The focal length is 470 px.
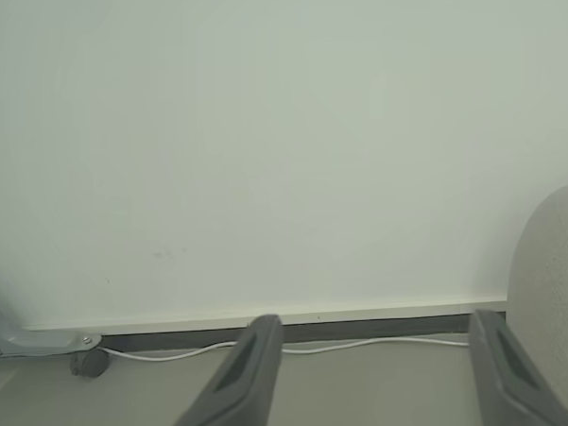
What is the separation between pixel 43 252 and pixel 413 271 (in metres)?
0.679

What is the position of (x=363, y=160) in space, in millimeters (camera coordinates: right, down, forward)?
(118, -80, 711)

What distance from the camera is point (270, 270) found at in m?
0.851

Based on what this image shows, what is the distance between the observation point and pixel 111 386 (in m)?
0.924

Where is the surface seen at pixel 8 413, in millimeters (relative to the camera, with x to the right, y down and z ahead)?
(-528, 385, 928)

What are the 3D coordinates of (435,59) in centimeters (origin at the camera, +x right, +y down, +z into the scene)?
(19.8, -20.3, 62.0)

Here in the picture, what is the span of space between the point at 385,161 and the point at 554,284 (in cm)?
35.8

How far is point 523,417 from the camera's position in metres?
0.071

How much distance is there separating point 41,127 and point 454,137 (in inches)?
24.75

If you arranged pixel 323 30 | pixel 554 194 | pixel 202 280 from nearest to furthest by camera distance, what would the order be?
pixel 554 194 → pixel 323 30 → pixel 202 280

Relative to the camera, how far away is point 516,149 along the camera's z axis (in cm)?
64.6

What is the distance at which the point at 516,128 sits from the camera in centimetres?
63.3

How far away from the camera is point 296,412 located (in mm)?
741

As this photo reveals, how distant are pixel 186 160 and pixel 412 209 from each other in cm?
36.2

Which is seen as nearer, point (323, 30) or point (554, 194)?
point (554, 194)

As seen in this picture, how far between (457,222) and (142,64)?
516mm

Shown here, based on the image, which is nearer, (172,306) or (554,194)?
(554,194)

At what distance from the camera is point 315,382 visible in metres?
0.796

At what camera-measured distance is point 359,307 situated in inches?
33.28

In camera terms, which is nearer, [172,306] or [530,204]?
[530,204]

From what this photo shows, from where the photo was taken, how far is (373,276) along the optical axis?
80.9cm

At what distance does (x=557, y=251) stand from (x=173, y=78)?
560 millimetres

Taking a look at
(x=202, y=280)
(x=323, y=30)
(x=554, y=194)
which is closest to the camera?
(x=554, y=194)
